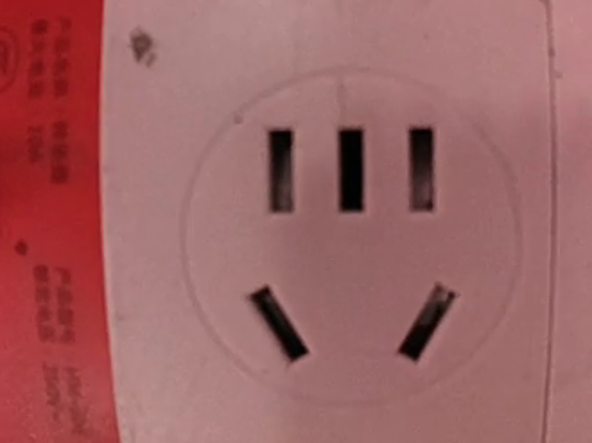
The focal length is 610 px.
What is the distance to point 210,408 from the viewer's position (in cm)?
5.8

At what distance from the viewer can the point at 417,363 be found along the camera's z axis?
2.19 inches

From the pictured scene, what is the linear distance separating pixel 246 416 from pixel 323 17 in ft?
0.13

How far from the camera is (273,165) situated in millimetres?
56

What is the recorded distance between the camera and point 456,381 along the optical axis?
0.06m

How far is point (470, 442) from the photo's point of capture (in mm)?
56

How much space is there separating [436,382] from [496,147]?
0.074ft

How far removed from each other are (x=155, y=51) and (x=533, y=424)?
0.168 ft

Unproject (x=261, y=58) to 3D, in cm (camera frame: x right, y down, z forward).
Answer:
(-0.3, -1.5, 5.4)

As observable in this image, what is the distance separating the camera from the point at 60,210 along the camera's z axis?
0.06 m

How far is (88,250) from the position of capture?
6.3 cm

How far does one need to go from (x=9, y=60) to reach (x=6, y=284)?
0.082ft

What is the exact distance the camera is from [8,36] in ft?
0.20

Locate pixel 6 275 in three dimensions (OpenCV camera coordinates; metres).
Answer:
(-0.033, 0.006, 0.064)

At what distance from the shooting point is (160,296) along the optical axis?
5.7 cm

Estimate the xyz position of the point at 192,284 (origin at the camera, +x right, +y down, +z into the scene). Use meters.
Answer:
(-0.010, 0.006, 0.057)

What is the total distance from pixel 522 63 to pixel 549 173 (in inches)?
0.41
